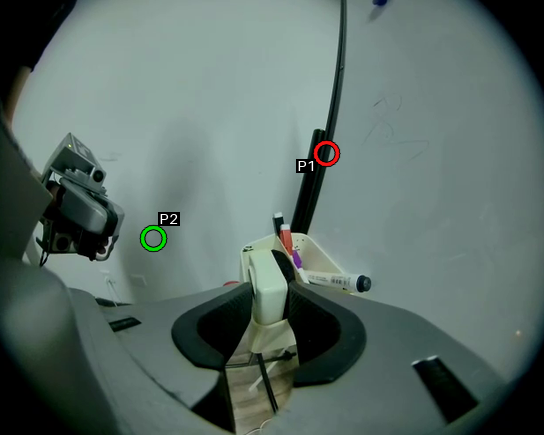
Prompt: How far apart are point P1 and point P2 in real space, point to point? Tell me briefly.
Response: 0.793 m or so.

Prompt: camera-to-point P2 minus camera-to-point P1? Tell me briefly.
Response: Roughly 0.370 m farther from the camera.

